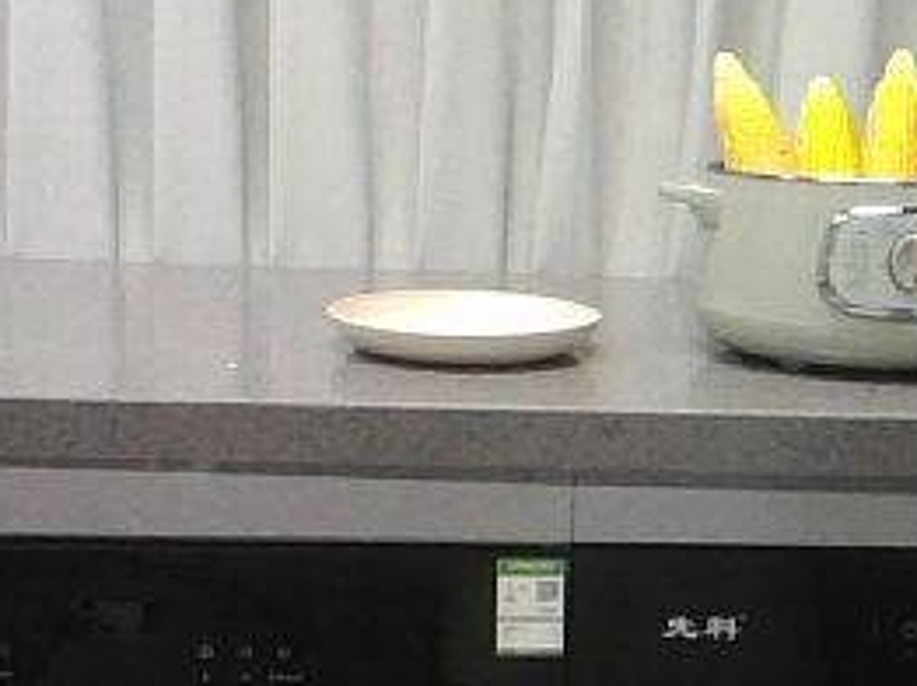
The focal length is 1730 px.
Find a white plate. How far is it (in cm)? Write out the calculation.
Pixel: (530, 330)
Opposite edges: (341, 327), (593, 327)
Apparent size = 593 - 341 = 252 px
True size ≈ 17.2 cm
Distance from the camera = focal length · true size / apparent size = 1730 · 17.2 / 252 = 118.1 cm
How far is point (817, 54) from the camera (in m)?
1.627
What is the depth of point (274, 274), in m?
1.597
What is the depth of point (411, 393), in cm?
109.1
